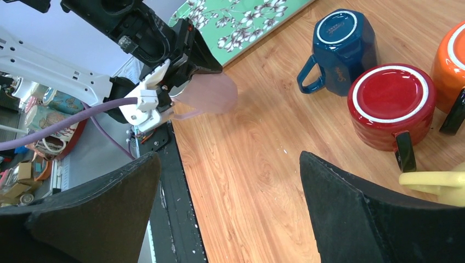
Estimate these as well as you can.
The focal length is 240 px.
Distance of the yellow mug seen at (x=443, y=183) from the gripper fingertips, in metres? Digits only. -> 0.215
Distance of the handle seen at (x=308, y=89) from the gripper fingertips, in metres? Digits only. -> 0.283
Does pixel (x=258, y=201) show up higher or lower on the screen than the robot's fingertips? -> lower
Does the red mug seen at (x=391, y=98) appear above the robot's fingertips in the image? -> yes
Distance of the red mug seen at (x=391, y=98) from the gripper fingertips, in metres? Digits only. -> 0.216
